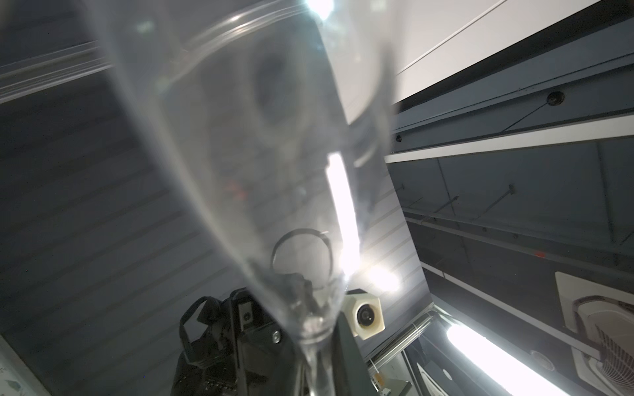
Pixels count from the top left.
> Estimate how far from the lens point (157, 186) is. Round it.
20 inches.
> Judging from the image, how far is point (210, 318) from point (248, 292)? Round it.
3 inches.
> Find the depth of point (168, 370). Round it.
22 inches.
